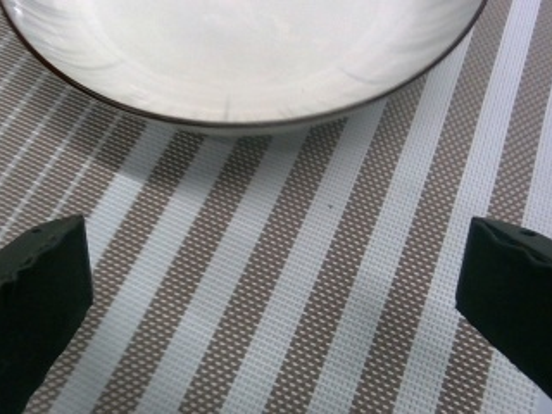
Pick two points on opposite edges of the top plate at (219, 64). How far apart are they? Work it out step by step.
Physical size ≈ 11.6 cm
Edges: (45, 63), (433, 63)
Apparent size = 433 − 45 = 388 px
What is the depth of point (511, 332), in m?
0.074
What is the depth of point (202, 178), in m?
0.134
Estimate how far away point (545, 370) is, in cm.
6.8
